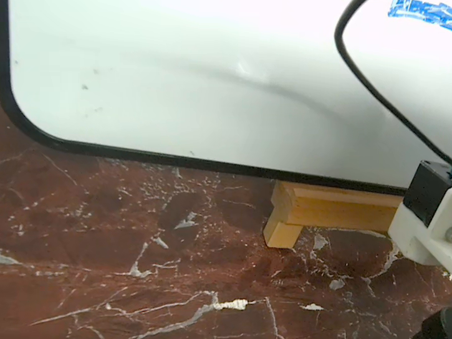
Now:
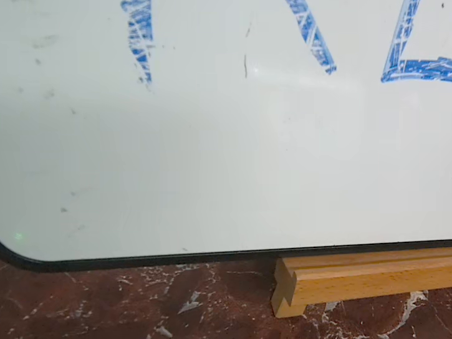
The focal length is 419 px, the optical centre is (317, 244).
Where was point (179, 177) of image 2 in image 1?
[196, 75]
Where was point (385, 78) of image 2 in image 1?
[391, 14]
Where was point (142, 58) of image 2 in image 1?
out of view
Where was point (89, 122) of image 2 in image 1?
[121, 0]
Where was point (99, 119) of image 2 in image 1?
out of view
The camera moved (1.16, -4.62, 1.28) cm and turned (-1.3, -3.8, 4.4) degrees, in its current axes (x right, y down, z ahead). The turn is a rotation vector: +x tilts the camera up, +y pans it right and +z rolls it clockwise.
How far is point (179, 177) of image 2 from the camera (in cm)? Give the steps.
In image 1: (196, 75)
Lens distortion: small, but non-square pixels can throw off triangulation
Depth ≈ 18.2 cm
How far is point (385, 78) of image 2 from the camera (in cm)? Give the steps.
In image 1: (391, 14)
Lens distortion: small, but non-square pixels can throw off triangulation
Depth ≈ 19.8 cm
